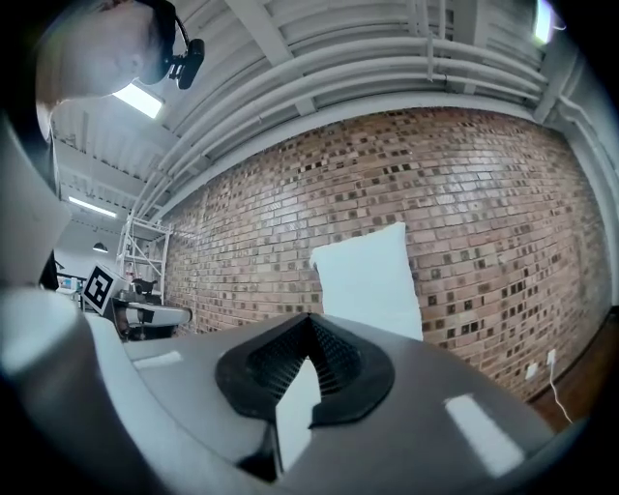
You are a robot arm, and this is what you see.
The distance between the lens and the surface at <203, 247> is 3.9 ft.
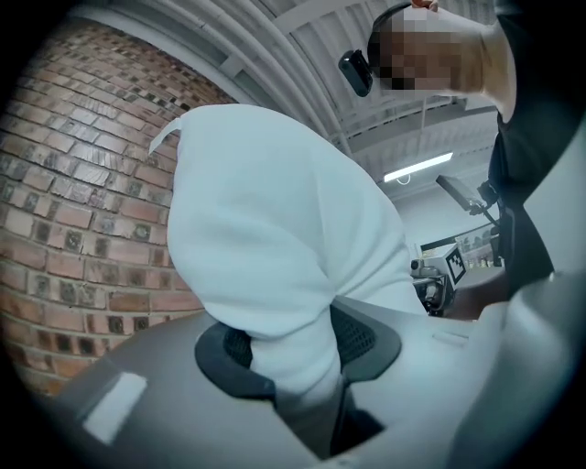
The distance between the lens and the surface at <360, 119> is 4.0 ft.
